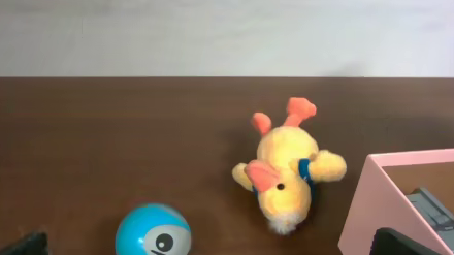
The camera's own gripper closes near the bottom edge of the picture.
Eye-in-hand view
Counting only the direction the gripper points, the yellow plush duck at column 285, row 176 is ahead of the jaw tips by 0.192 m.
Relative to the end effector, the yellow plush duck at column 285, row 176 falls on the right.
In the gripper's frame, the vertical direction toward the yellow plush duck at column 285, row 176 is down.
